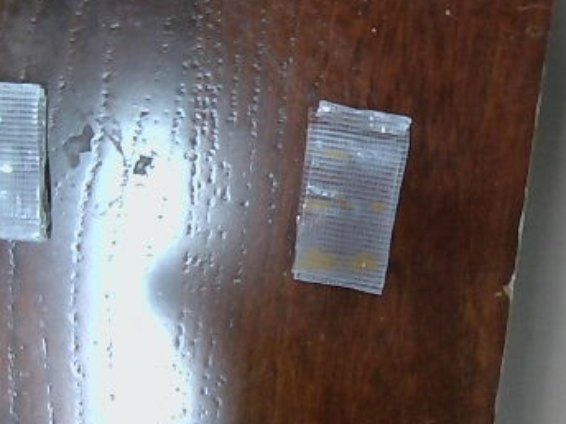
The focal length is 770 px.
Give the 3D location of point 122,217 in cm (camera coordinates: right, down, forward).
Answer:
(-5.1, 0.2, 25.3)

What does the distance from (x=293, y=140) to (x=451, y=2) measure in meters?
0.07

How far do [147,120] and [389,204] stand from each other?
0.264ft

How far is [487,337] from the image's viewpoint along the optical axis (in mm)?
247

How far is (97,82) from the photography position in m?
0.25

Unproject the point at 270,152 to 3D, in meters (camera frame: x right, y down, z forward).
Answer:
(-0.004, -0.019, 0.245)

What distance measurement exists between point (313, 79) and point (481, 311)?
9.2cm

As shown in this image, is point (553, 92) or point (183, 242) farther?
point (553, 92)

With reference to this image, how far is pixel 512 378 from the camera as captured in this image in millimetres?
449

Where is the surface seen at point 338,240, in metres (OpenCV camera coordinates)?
(0.018, 0.009, 0.246)

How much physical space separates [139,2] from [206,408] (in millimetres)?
133

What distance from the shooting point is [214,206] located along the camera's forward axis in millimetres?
250

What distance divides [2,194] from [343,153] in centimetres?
10.8

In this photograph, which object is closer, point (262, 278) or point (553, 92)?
point (262, 278)

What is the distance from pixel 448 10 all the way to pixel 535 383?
0.953ft

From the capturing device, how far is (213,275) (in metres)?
0.25

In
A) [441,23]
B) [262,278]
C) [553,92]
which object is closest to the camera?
[441,23]

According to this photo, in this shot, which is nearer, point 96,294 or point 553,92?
point 96,294

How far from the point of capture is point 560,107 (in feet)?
1.36

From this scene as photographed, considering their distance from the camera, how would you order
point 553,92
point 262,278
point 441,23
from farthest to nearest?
1. point 553,92
2. point 262,278
3. point 441,23

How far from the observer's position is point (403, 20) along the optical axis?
233mm

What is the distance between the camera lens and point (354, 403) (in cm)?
25.6

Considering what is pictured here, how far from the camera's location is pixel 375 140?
239 mm
